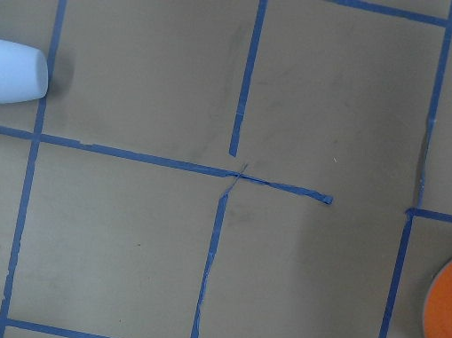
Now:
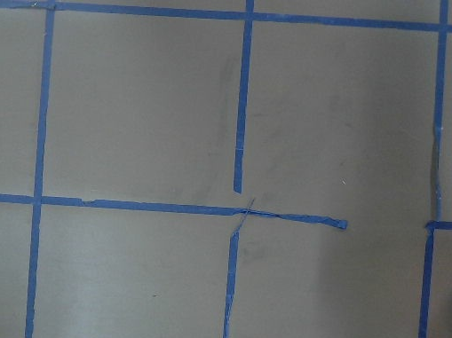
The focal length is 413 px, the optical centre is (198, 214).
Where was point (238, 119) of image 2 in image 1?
[242, 84]
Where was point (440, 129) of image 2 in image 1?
[433, 121]
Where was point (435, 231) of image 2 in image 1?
[414, 217]
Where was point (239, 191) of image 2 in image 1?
[234, 154]
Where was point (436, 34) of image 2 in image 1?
[443, 29]
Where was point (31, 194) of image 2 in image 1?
[31, 131]
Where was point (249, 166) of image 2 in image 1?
[247, 131]
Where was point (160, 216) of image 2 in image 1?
[154, 169]
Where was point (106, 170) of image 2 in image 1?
[107, 117]
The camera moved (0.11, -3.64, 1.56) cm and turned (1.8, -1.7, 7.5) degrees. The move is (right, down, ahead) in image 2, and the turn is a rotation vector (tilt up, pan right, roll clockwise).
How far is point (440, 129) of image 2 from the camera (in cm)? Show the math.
In image 1: (433, 121)
Lens distortion: small
Corrected for the turn = (433, 121) rotated by (-1.8, 1.7, -7.5) degrees = (434, 102)
Shift in y = 102 - 129 = -27 px
Pixels from centre = 102 - 214 = -112 px
Depth = (focal length * move down - pixels from centre * move ahead) / shift = (413 * (-3.64) - (-112) * 1.56) / (-27) = (-1503.32 - (-174.72)) / (-27) = -1328.6 / (-27) = 49.2 cm
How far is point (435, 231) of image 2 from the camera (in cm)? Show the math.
In image 1: (414, 217)
Lens distortion: small
Corrected for the turn = (414, 217) rotated by (-1.8, 1.7, -7.5) degrees = (429, 201)
Shift in y = 201 - 231 = -30 px
Pixels from centre = 201 - 214 = -13 px
Depth = (focal length * move down - pixels from centre * move ahead) / shift = (413 * (-3.64) - (-13) * 1.56) / (-30) = (-1503.32 - (-20.28)) / (-30) = -1483.04 / (-30) = 49.4 cm
